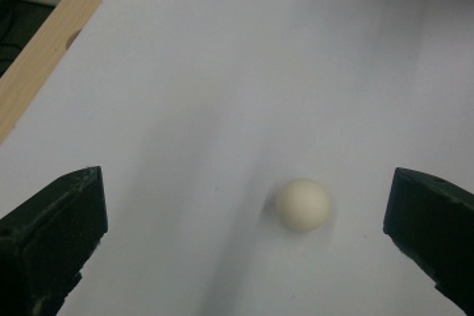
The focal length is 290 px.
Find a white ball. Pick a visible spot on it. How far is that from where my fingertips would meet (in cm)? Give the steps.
Where the fingertips would meet: at (244, 177), depth ≈ 11.4 cm
White ball: at (302, 199), depth ≈ 20.5 cm
Ahead = object depth − fingertip depth = 20.5 − 11.4 = 9.1 cm
Right of the fingertips ≈ 4.9 cm
Down from the fingertips ≈ 2.2 cm
Distance = √(ahead² + right² + down²) = √(9.1² + 4.9² + 2.2²) = 10.6 cm
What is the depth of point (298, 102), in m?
0.28
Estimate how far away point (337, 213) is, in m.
0.23
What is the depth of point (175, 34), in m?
0.34
